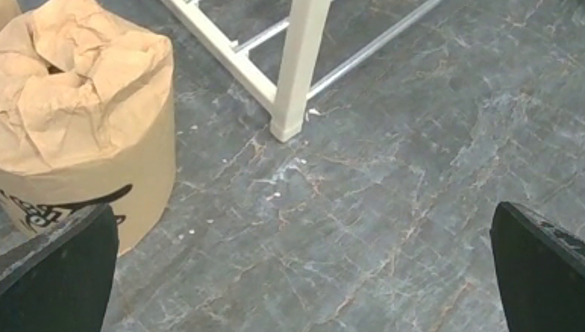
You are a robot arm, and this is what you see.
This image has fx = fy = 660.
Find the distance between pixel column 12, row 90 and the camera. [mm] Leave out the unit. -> 302
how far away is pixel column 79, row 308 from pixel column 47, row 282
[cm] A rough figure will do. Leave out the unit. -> 2
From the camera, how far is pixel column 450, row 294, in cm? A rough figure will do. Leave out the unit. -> 41
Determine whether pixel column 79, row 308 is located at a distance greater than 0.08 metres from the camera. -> yes
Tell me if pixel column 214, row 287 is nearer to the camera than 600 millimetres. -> yes
